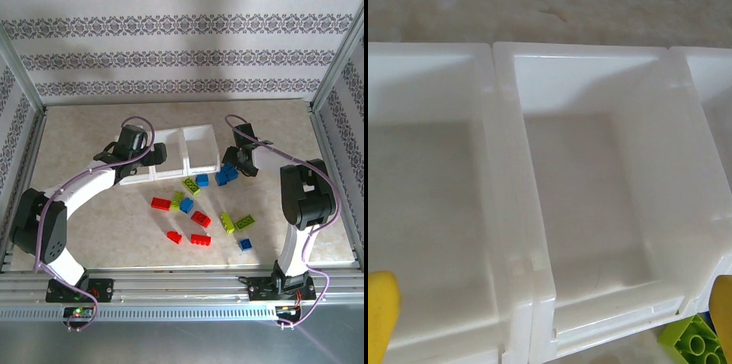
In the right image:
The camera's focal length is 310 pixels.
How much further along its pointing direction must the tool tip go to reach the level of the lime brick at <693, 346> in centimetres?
7.8
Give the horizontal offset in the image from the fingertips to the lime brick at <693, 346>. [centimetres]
right 10.0
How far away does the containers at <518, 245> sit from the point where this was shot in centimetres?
14.9
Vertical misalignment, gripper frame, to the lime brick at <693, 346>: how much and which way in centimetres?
down 13.7
